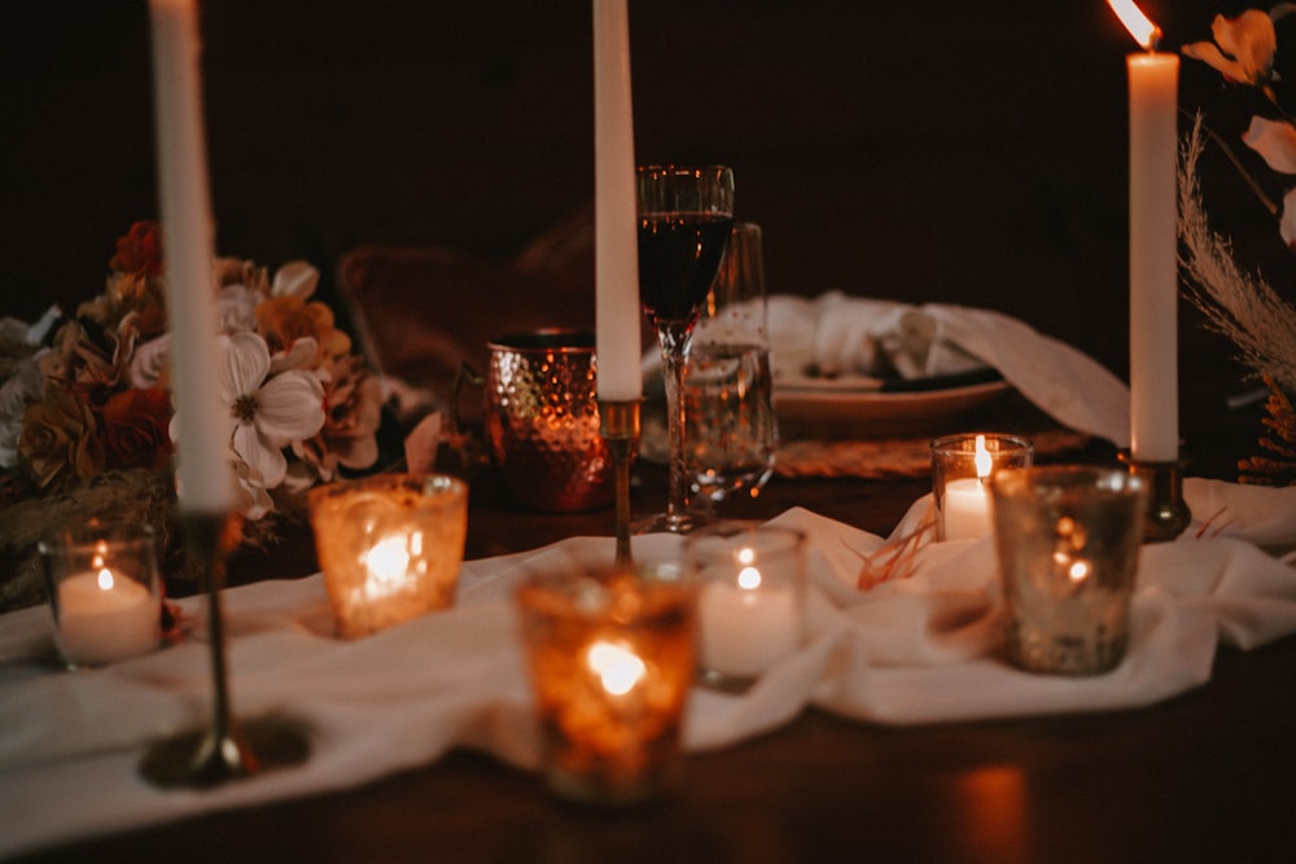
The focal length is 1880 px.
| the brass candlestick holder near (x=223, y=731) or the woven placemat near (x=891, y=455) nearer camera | brass candlestick holder |
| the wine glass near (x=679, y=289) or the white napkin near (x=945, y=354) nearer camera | wine glass |
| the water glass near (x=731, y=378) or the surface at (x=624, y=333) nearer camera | surface at (x=624, y=333) |
